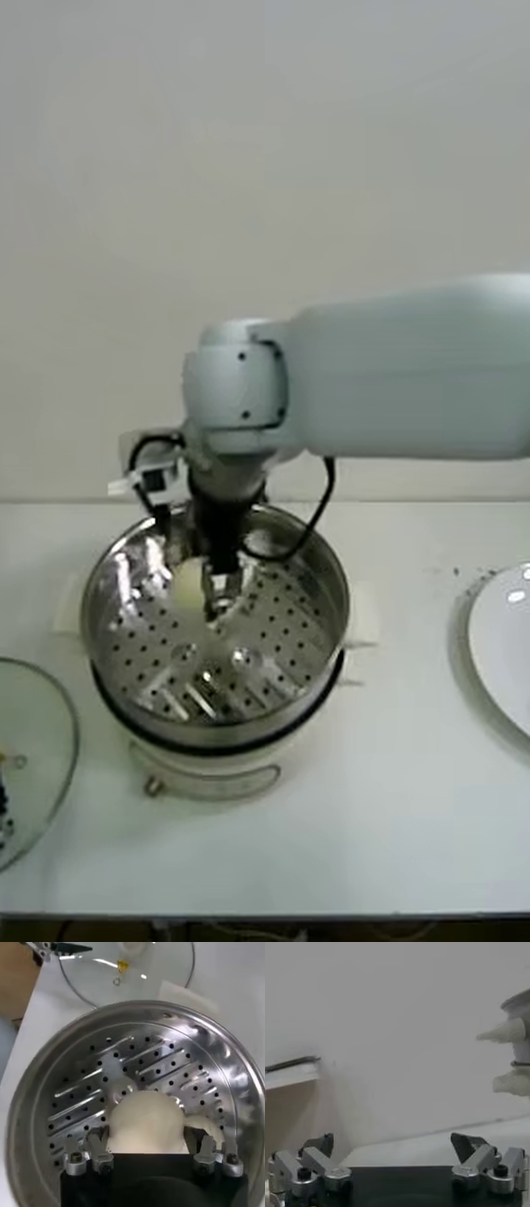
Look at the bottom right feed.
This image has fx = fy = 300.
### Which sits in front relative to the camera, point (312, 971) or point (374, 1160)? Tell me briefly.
Point (374, 1160), I think.

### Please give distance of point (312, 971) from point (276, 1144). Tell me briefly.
Roughly 46.0 centimetres in a straight line.

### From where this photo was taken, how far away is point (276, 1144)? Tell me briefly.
77.1 centimetres.

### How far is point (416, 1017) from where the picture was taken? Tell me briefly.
Roughly 69.8 centimetres from the viewpoint.

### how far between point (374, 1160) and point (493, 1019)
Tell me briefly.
My estimate is 40.7 centimetres.

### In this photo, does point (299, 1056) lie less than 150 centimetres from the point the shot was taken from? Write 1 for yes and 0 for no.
1

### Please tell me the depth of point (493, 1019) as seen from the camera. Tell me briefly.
The camera is 67.8 centimetres from point (493, 1019).

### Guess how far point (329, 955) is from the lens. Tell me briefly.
About 71.3 centimetres from the camera.

